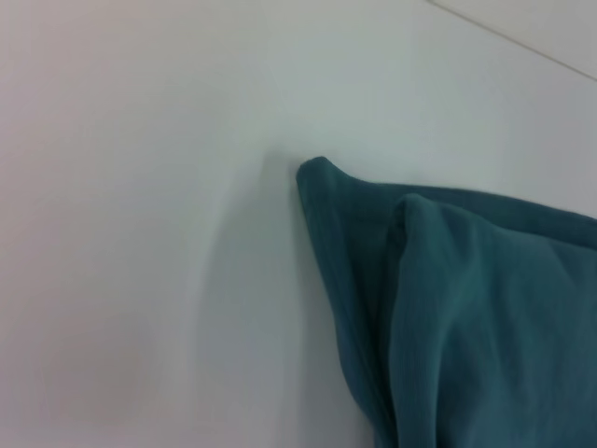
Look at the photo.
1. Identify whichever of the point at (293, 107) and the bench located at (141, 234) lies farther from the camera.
point at (293, 107)
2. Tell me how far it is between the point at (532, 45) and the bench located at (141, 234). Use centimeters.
25.0
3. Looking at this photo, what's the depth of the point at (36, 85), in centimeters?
22.6
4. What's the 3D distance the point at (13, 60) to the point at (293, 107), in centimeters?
11.7
